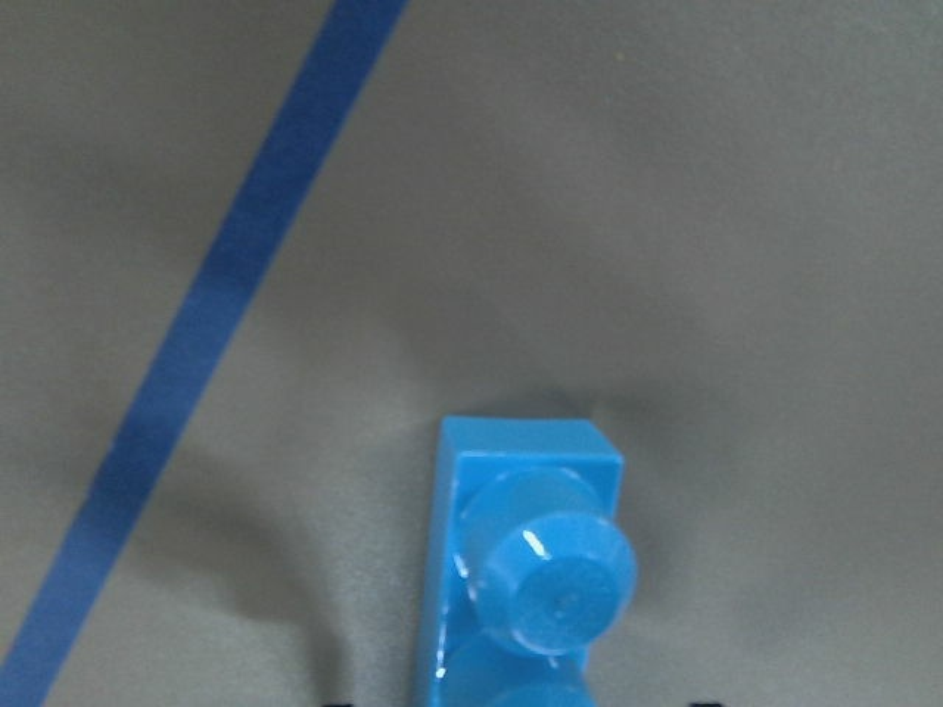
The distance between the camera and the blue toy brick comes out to 10.8 centimetres.
